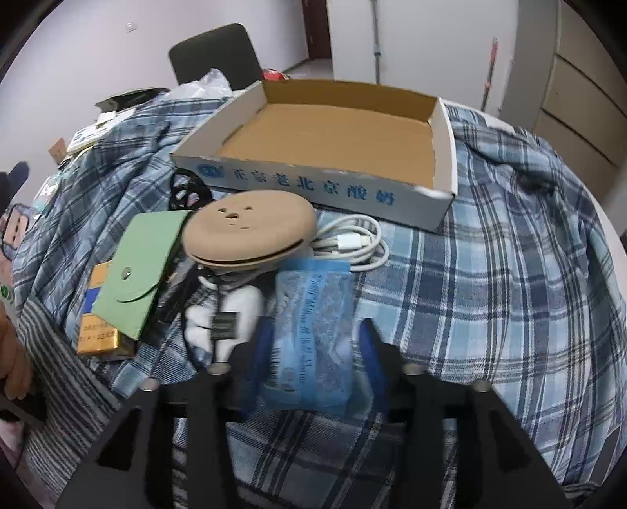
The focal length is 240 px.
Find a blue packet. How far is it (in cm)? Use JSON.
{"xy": [312, 351], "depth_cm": 10.0}
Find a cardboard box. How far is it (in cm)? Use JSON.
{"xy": [357, 147], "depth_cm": 21.4}
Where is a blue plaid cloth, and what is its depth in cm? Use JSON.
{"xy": [510, 297], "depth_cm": 12.0}
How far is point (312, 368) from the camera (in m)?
0.096
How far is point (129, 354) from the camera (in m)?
0.123
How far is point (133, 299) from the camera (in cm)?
12.2
